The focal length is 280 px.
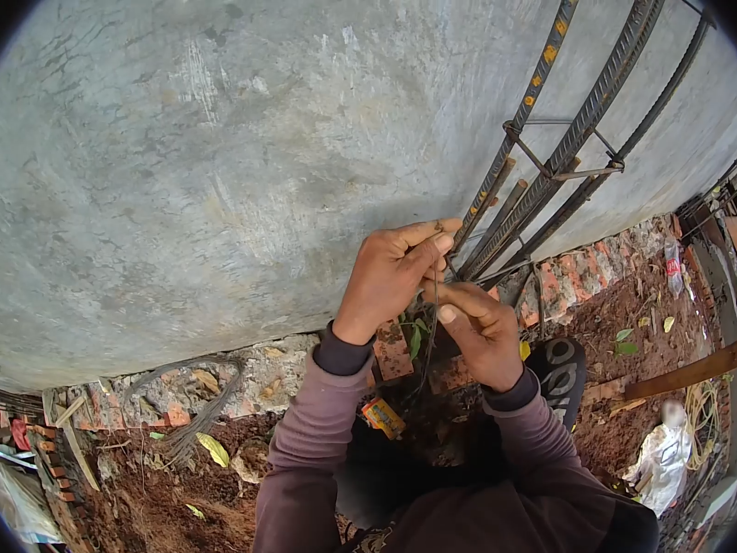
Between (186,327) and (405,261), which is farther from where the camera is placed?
(186,327)

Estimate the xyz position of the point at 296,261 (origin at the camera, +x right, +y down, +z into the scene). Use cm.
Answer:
(-9.2, -2.0, 35.6)

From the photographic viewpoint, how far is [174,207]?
0.196 metres

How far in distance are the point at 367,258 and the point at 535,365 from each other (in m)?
0.369

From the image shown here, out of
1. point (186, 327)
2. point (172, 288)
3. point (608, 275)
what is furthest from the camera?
point (608, 275)

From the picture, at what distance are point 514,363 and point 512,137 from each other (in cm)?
21.1

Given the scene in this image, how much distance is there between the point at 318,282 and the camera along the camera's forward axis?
43.9 centimetres

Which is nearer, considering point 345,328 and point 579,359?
point 345,328

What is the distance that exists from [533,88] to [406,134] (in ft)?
0.370

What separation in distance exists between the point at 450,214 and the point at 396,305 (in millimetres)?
170

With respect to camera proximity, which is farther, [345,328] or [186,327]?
[186,327]

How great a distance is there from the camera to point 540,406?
10.37 inches

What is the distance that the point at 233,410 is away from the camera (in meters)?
0.597

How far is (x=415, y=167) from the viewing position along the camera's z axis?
0.842ft

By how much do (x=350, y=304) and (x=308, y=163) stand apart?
5.04 inches

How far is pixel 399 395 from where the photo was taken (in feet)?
2.442

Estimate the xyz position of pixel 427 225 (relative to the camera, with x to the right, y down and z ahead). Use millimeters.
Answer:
(56, -48, 262)

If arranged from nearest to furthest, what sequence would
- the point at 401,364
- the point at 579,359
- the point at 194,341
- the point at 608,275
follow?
the point at 579,359, the point at 194,341, the point at 401,364, the point at 608,275

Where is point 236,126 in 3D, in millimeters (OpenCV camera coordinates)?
(-90, -102, 158)

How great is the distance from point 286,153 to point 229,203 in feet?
0.233

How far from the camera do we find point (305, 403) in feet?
0.894

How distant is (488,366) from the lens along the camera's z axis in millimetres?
247

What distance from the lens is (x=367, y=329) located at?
24.8 cm
